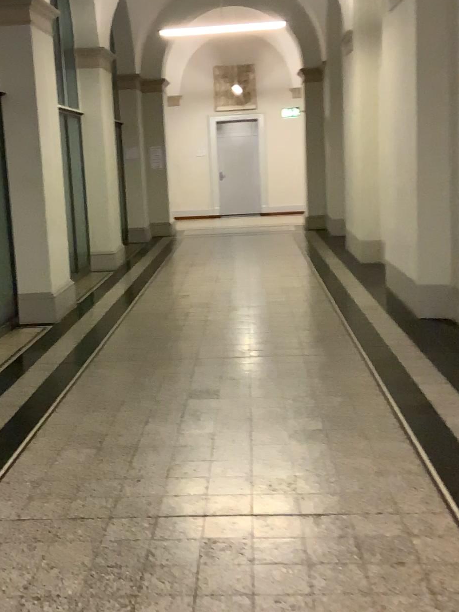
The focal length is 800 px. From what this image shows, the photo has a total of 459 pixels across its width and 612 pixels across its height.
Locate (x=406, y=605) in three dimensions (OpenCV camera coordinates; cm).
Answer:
(57, 98, 270)

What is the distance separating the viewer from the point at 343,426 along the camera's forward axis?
14.3 ft

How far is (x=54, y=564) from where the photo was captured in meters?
3.02

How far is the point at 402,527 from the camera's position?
3221 mm

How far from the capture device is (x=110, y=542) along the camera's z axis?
10.4 ft

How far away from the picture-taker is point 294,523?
10.8 feet

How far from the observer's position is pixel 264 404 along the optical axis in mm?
4783

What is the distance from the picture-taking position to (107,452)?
4.12 meters

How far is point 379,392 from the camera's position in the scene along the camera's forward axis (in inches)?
192

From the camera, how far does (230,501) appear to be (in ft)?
11.5
